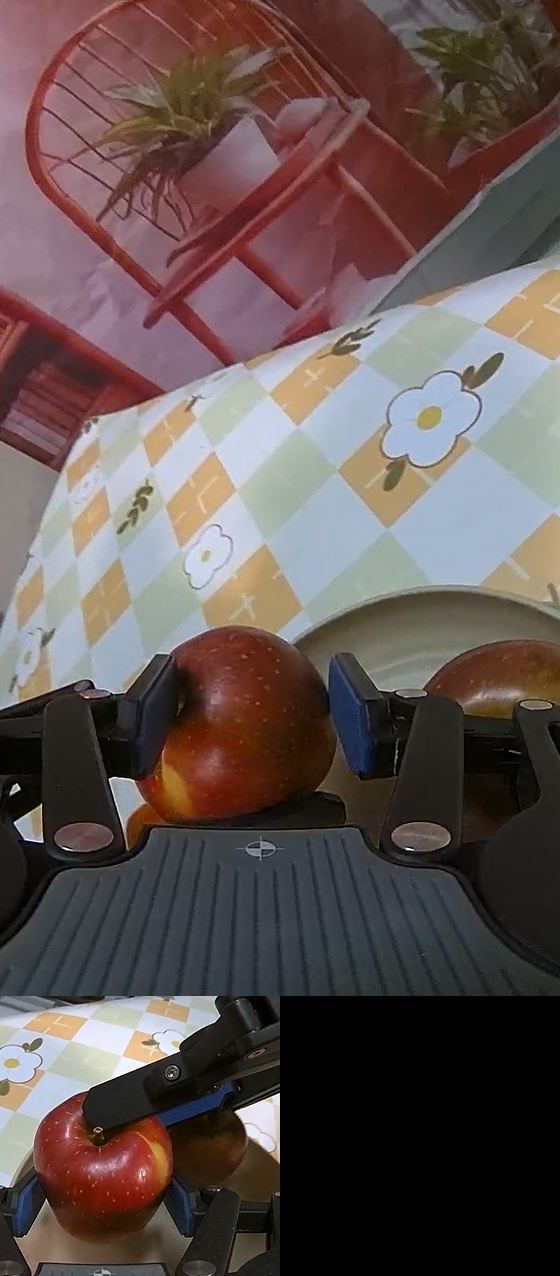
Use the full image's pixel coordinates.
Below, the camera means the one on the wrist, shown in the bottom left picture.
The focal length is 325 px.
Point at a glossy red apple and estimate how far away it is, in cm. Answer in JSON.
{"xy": [105, 1172], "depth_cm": 10.7}
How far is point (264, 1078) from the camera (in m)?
0.151
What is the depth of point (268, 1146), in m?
0.258
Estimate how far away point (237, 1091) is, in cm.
15.7
